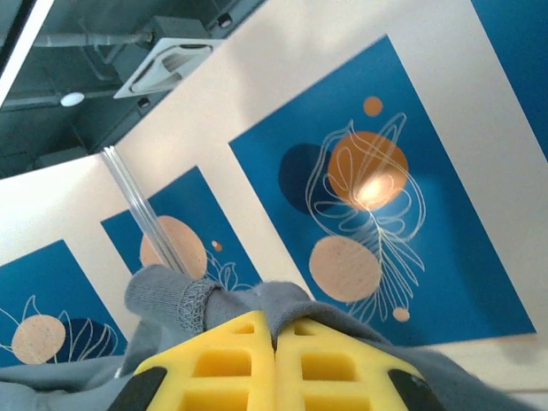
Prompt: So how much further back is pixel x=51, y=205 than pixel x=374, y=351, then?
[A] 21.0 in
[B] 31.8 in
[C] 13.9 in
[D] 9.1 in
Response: B

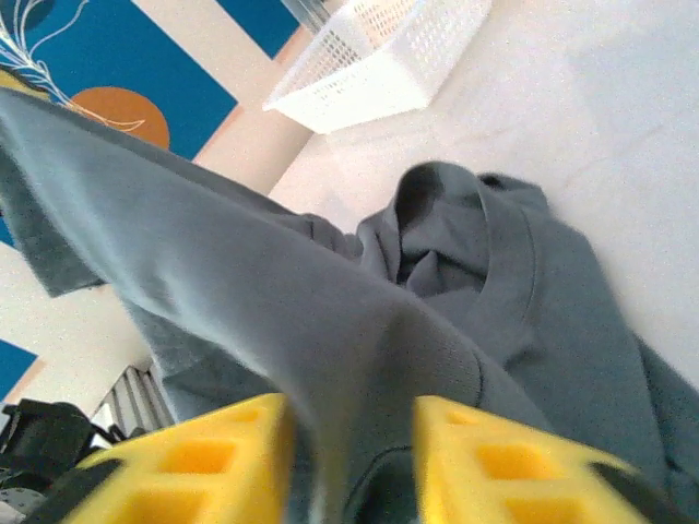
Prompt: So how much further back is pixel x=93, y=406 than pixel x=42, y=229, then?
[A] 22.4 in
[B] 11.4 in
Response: A

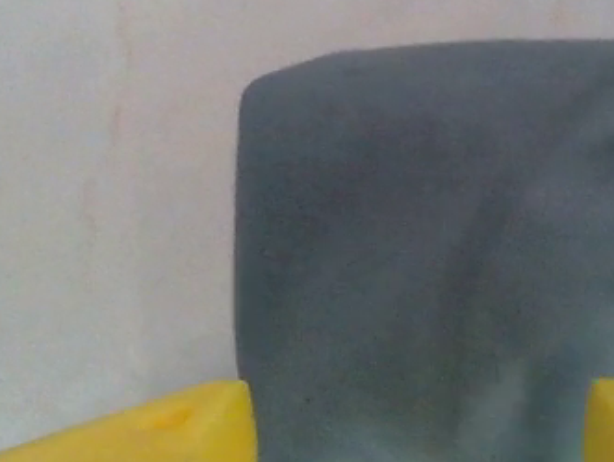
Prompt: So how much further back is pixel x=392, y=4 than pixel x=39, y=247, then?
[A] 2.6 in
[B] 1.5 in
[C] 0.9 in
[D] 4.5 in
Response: D

